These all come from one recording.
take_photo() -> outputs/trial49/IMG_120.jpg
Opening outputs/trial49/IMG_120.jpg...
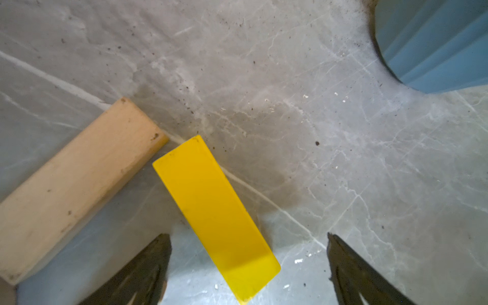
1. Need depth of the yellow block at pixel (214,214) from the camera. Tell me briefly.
Close to 9.8 centimetres.
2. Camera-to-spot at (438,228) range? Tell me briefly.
15.1 centimetres or so.
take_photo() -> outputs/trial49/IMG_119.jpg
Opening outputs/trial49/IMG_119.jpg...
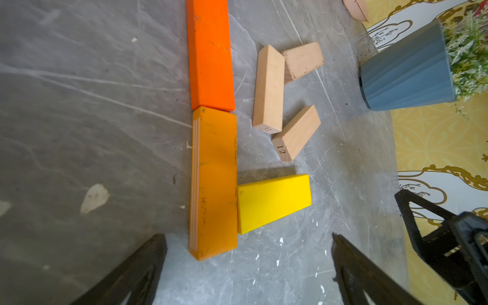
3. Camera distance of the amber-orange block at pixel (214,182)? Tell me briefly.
Somewhere near 11.0 centimetres.
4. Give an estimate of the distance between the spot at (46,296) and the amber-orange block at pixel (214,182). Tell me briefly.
Around 8.2 centimetres.
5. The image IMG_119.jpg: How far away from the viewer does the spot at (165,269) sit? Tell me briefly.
The depth is 9.8 centimetres.
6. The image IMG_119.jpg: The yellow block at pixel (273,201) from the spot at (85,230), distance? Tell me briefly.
roughly 11.4 centimetres
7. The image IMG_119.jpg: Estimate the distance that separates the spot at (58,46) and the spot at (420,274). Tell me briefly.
I'd say 76.1 centimetres.
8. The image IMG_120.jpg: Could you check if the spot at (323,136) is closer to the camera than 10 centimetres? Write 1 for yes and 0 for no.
0
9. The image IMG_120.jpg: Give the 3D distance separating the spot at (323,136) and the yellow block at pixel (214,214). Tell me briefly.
Just about 9.7 centimetres.
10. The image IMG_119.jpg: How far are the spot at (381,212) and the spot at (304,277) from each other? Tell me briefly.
Just about 28.7 centimetres.
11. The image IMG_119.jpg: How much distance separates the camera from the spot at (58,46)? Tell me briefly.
Roughly 8.1 centimetres.
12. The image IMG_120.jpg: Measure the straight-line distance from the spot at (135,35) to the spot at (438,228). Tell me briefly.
I get 28.0 centimetres.
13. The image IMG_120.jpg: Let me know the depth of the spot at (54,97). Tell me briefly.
9.7 centimetres from the camera.
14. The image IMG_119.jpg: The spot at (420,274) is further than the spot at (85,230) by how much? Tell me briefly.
My estimate is 37.4 centimetres.
